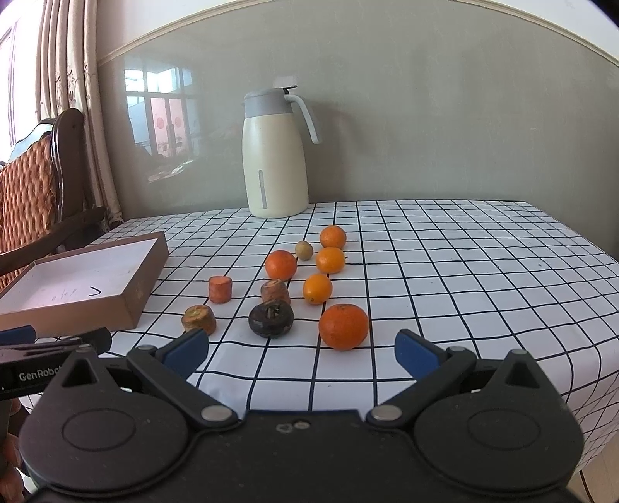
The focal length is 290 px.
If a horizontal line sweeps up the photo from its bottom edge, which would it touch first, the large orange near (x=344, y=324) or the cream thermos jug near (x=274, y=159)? The large orange
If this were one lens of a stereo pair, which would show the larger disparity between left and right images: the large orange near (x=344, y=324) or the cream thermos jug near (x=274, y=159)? The large orange
